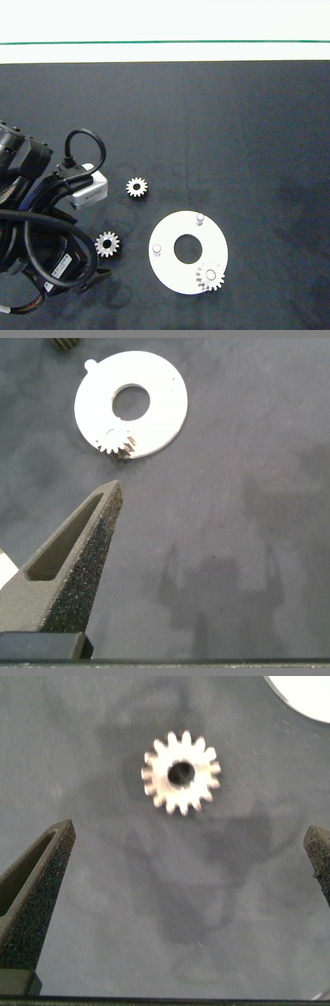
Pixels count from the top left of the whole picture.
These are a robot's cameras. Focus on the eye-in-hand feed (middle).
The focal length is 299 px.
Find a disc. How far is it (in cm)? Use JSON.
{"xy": [161, 408], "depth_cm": 35.6}
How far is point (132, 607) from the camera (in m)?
0.327
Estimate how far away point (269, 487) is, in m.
0.341
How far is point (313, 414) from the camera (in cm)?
35.2
